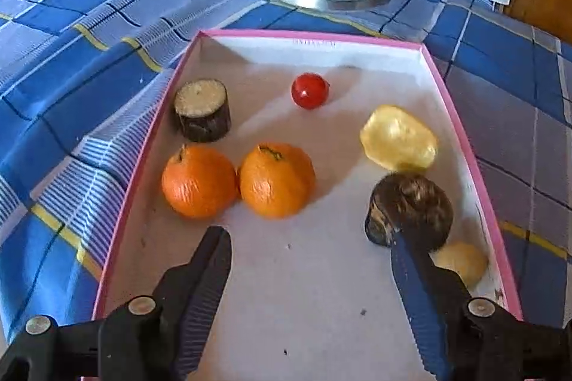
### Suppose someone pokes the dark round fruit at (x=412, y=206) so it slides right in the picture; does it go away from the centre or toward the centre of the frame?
away from the centre

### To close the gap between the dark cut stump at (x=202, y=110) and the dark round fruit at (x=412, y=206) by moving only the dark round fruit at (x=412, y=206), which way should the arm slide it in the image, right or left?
left

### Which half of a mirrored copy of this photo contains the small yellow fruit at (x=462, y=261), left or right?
left

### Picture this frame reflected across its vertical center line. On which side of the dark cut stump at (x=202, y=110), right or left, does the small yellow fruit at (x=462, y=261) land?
left

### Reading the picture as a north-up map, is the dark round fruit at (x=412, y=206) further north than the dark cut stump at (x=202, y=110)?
no

